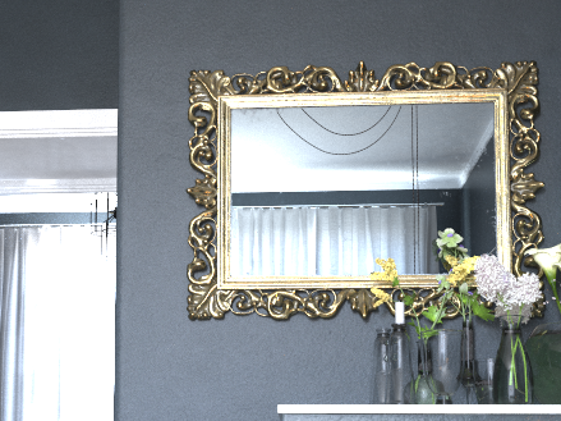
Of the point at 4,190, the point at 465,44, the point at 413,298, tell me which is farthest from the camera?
the point at 4,190

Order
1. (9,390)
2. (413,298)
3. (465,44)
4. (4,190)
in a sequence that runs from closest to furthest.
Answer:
(413,298)
(465,44)
(4,190)
(9,390)

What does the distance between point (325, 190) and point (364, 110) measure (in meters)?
0.27

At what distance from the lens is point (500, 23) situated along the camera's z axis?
3.58 meters

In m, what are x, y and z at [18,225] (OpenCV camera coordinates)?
(-2.17, 0.12, 9.30)

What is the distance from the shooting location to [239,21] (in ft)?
11.8

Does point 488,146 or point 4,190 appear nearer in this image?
point 488,146

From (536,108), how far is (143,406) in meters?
1.46

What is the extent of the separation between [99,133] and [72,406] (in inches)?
185

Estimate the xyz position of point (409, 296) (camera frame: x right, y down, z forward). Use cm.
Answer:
(38, 25, 337)

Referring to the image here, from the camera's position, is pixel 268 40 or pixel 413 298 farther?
pixel 268 40

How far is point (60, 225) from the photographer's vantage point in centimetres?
929

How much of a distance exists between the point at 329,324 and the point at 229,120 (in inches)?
27.2

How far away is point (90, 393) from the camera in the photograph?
8.96 metres

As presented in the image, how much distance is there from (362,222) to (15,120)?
1.89m

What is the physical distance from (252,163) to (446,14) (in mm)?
746

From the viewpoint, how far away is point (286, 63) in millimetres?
3570

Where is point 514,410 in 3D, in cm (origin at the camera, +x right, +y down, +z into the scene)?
(56, 48, 272)

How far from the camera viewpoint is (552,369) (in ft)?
10.1

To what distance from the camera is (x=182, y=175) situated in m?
3.50

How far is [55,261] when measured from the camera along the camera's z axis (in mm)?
9268

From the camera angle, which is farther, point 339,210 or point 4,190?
point 4,190

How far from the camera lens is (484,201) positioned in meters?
3.44
